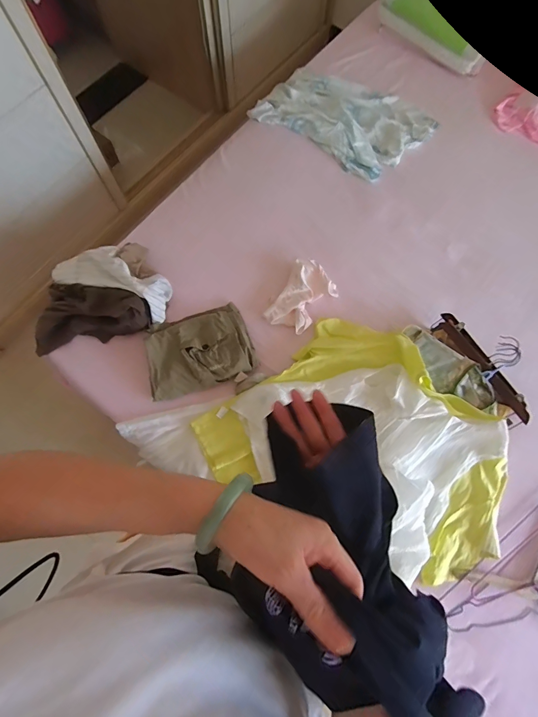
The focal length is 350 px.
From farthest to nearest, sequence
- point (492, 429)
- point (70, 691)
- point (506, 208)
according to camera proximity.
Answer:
point (506, 208), point (492, 429), point (70, 691)

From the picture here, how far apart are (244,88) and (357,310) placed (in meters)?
1.365

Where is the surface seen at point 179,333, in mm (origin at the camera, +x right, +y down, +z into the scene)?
(-233, -66, 917)

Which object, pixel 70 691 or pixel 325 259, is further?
pixel 325 259

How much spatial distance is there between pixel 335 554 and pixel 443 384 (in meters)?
0.726

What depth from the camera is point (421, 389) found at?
2.734ft

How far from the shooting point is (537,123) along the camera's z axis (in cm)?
116.0

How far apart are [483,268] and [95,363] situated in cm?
117.0

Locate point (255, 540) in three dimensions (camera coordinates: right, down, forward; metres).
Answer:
(-0.010, 0.130, 0.251)

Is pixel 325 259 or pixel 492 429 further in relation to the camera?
pixel 325 259

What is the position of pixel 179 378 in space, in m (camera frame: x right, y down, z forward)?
(-0.232, 0.052, 0.914)

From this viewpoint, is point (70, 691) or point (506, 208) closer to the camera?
point (70, 691)

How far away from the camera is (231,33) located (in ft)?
4.643

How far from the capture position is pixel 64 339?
0.964m

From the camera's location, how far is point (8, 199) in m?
1.102

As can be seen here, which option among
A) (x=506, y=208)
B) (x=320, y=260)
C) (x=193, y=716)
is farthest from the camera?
(x=506, y=208)

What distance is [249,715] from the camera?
228 mm

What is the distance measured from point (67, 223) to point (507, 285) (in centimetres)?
150.5

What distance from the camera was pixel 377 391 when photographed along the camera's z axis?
87.3cm

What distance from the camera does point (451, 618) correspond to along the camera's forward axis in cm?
78.4

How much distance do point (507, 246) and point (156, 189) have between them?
4.601 ft

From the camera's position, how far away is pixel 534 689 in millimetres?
763

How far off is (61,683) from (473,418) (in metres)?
0.874
